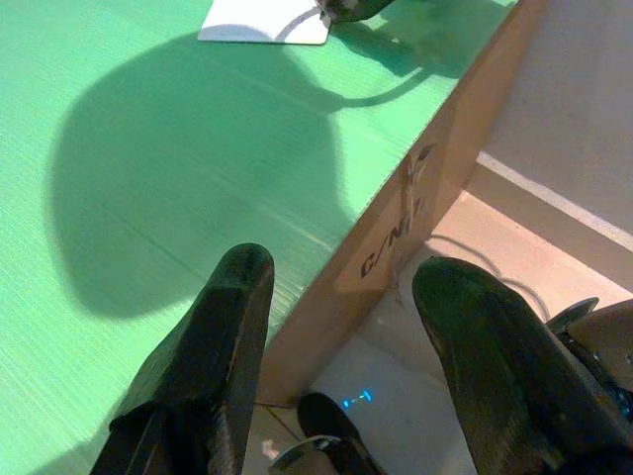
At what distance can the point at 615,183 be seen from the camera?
21.18 inches

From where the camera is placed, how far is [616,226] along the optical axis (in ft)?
1.944

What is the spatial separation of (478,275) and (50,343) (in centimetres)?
17.3

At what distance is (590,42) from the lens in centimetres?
42.2

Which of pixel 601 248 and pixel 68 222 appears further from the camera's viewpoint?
pixel 601 248

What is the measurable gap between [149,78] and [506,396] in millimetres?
236

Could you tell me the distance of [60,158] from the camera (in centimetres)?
20.9

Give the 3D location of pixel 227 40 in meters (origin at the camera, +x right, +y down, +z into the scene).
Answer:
(-0.053, -0.114, 0.230)

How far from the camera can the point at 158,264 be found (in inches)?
7.04

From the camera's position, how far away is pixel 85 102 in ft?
0.735

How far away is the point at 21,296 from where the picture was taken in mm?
178

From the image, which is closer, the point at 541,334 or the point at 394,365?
the point at 541,334

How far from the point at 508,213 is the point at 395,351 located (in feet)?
1.060

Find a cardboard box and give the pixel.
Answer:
(396,248)

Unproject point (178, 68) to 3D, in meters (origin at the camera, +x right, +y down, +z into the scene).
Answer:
(-0.081, -0.096, 0.227)

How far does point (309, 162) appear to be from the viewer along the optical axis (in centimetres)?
19.5

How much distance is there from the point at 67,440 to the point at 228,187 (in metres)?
0.121

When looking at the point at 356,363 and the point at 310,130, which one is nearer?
the point at 310,130
